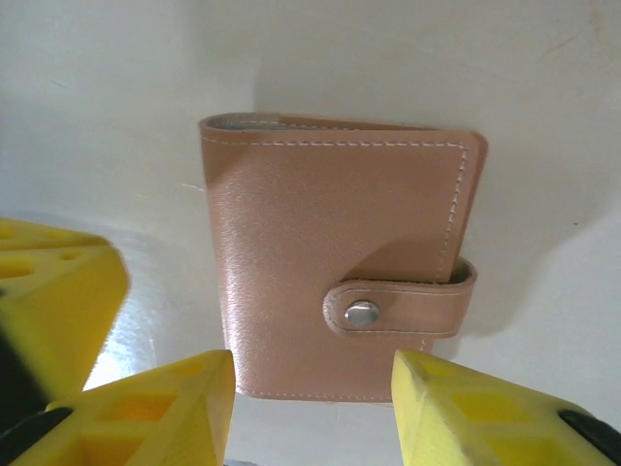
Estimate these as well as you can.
From where the picture was taken, the surface at (x=233, y=235) is about 11.2 cm away.
Comparing the surface at (x=138, y=439) and the surface at (x=587, y=92), the more distant object is the surface at (x=587, y=92).
Going straight from the surface at (x=83, y=190) to the surface at (x=138, y=439) covers 10.6 cm.
Of the surface at (x=589, y=89) and the surface at (x=133, y=285), the more remote from the camera is the surface at (x=133, y=285).
Straight-line distance, the surface at (x=233, y=235) to the surface at (x=133, y=285): 7.0 cm.
The camera is separated from the surface at (x=134, y=349) by 17.7 cm.
